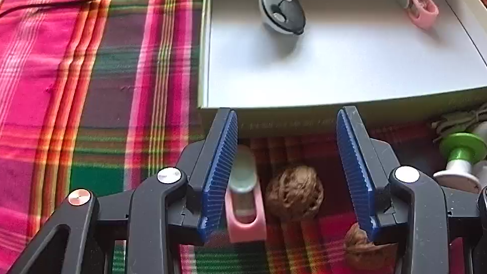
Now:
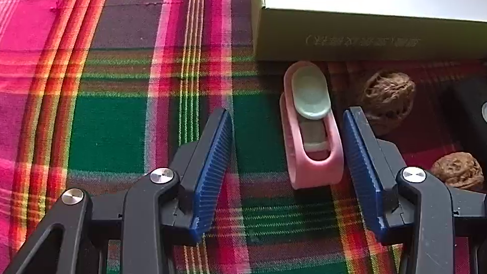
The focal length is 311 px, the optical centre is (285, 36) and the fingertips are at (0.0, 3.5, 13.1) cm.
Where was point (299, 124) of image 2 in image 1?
[232, 196]
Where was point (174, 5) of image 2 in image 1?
[144, 89]
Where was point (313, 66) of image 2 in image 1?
[245, 150]
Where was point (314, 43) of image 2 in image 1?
[250, 128]
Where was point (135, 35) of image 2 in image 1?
[114, 115]
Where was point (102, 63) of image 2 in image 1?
[89, 139]
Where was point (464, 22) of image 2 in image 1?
[400, 100]
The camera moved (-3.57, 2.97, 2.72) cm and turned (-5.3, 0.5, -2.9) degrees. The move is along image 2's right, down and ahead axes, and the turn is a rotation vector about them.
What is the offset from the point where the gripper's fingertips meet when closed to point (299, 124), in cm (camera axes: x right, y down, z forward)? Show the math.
Same point in image 1: (232, 196)
Lens distortion: too large to triangulate
Depth by eye ≈ 11.1 cm
Right of the camera = (x − centre x) × depth / focal length = (299 − 285) × 11.1 / 311 = 0.5 cm
Down from the camera = (y − centre y) × depth / focal length = (124 − 36) × 11.1 / 311 = 3.1 cm
Offset = (right, down, depth) − fingertips = (0.5, 3.1, 11.1) − (0.0, 3.5, 13.1) = (0.5, -0.4, -2.0) cm
Between the fingers? yes
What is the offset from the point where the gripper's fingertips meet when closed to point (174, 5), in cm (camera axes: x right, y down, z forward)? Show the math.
Same point in image 1: (144, 89)
Lens distortion: too large to triangulate
Depth by eye ≈ 16.3 cm
Right of the camera ≈ -6.1 cm
Down from the camera ≈ -1.7 cm
Offset = (right, down, depth) − fingertips = (-6.1, -1.7, 16.3) − (0.0, 3.5, 13.1) = (-6.1, -5.2, 3.2) cm
Between the fingers? no
